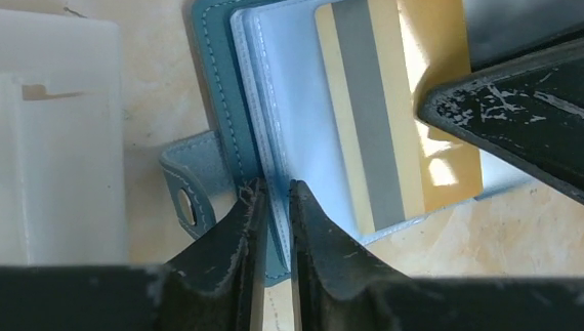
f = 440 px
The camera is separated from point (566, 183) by 14.0 centimeters.
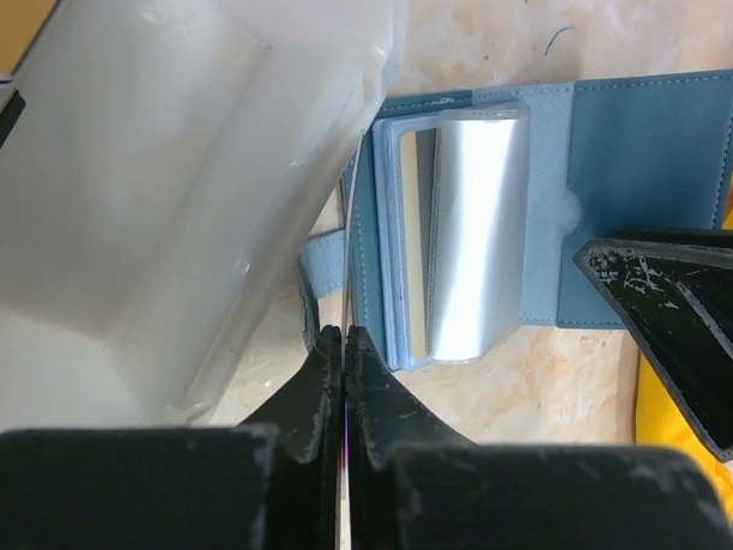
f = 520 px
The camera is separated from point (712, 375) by 16.5 centimeters.
